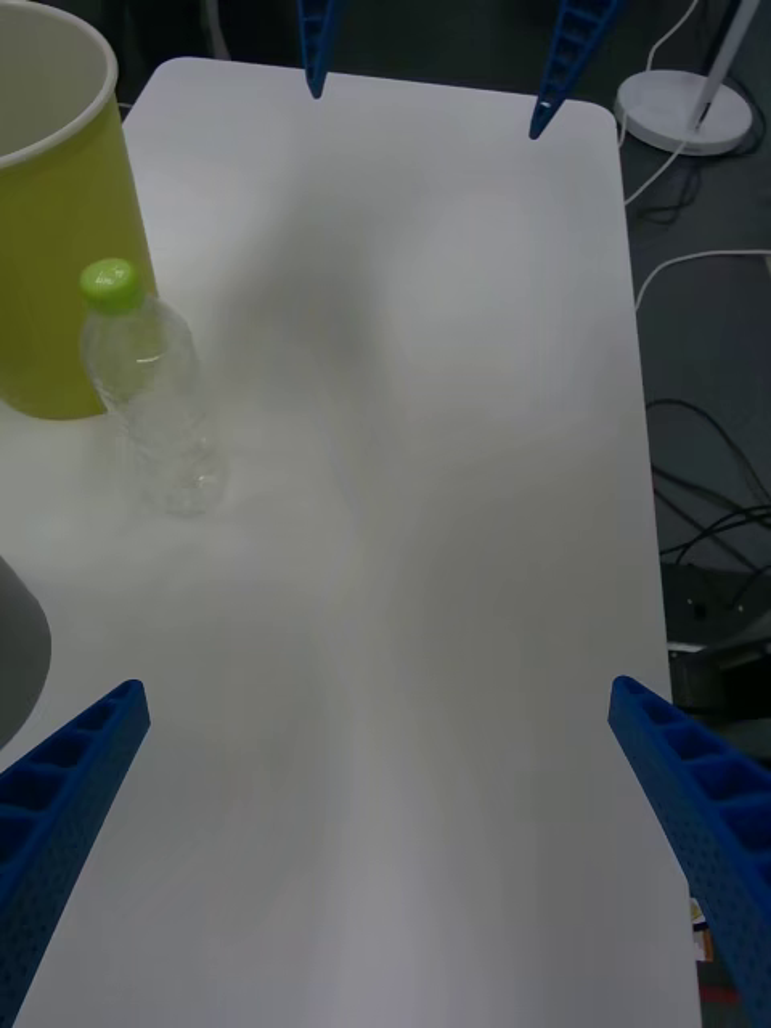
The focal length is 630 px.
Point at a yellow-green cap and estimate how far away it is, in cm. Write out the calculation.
Pixel: (113, 283)
Edges: (83, 296), (137, 276)
Apparent size = √((137 - 83)² + (296 - 276)²) = 58 px
True size ≈ 2.8 cm
Distance = focal length · true size / apparent size = 630 · 2.8 / 58 = 30.4 cm
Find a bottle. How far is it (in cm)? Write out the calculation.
Pixel: (143, 362)
Edges: (103, 402), (197, 370)
Apparent size = √((197 - 103)² + (402 - 370)²) = 99 px
True size ≈ 5.9 cm
Distance = focal length · true size / apparent size = 630 · 5.9 / 99 = 37.5 cm
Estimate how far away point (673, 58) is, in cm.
222.8
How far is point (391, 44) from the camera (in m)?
2.279
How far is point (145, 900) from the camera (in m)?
0.368
